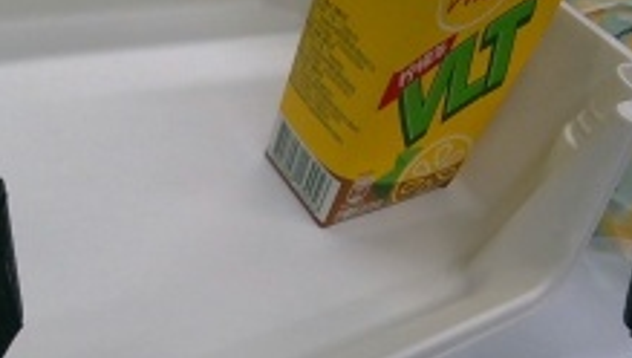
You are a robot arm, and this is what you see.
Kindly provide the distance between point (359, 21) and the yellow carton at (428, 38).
About 20 mm

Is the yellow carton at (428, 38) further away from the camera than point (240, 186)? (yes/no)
No

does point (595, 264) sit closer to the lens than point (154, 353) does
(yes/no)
No

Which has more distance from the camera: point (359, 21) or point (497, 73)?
Point (497, 73)

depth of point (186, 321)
About 178 mm

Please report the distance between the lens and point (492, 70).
About 206 mm

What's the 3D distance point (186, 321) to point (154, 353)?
About 14 mm

